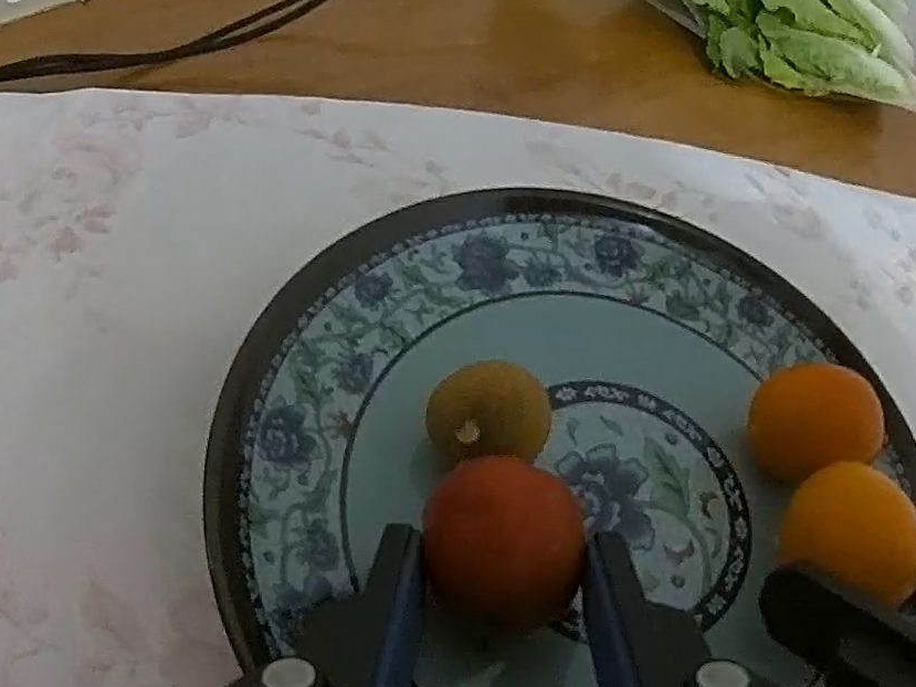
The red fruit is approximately 0.028 meters in width.
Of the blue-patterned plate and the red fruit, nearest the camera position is the red fruit.
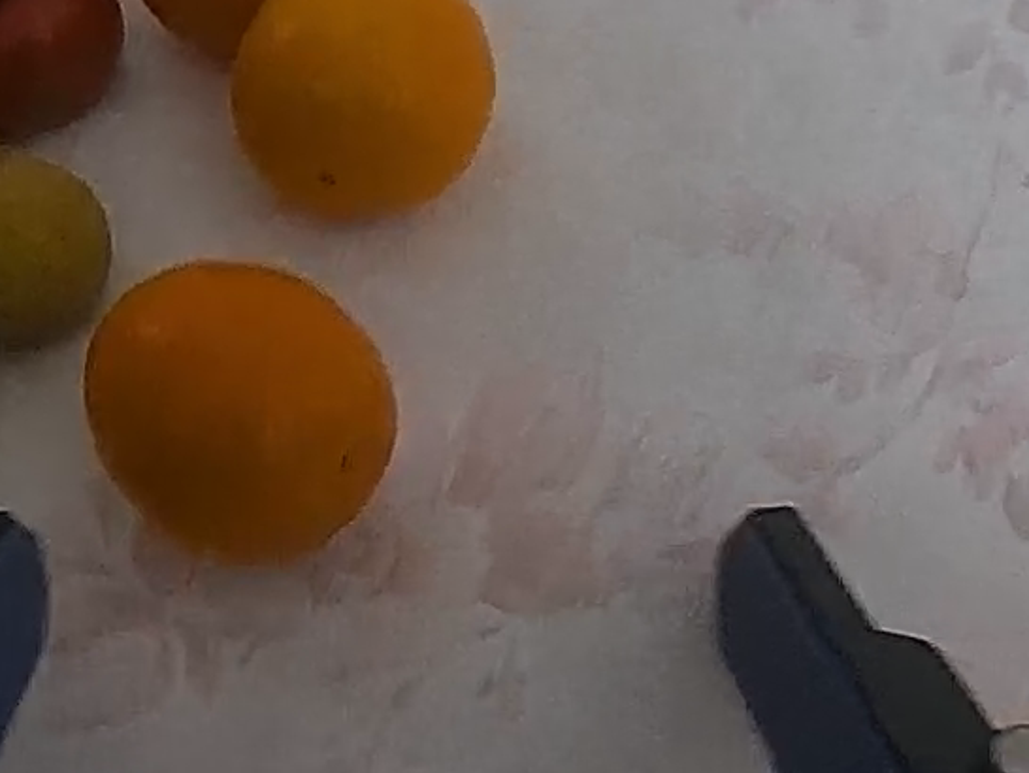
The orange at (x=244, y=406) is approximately 0.035 meters in width.
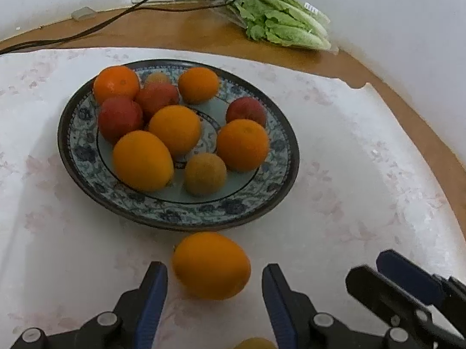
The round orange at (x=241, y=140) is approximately 0.034 meters in width.
